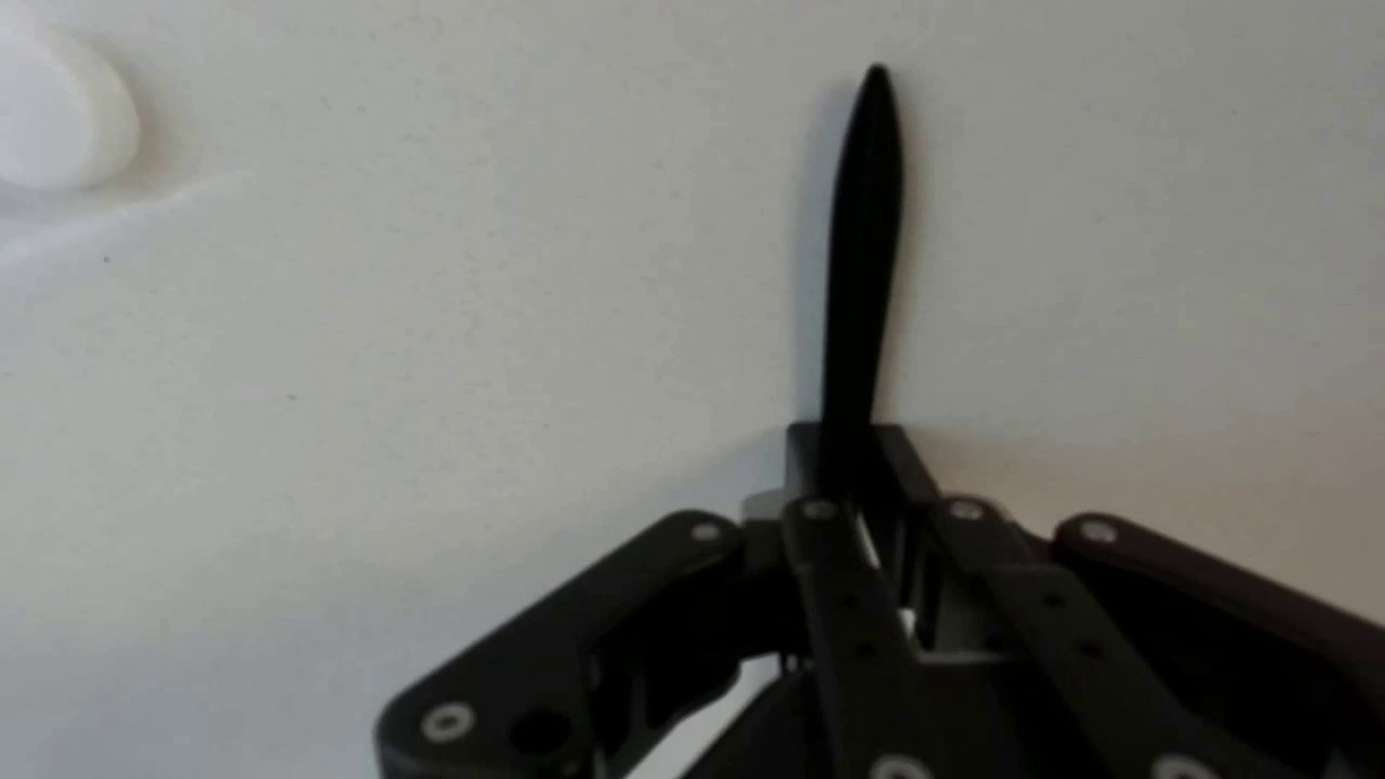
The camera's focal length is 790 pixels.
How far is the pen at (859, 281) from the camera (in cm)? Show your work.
Actual size ~ 1.2 cm
Opposite edges: (827, 278), (890, 284)
Size in pixels = sqrt((890 - 827)**2 + (284 - 278)**2) = 63 px
Depth = focal length * actual size / size in pixels = 790 * 1.2 / 63 = 15.0 cm
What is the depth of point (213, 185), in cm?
15.2
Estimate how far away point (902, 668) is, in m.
0.09
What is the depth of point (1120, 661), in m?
0.09
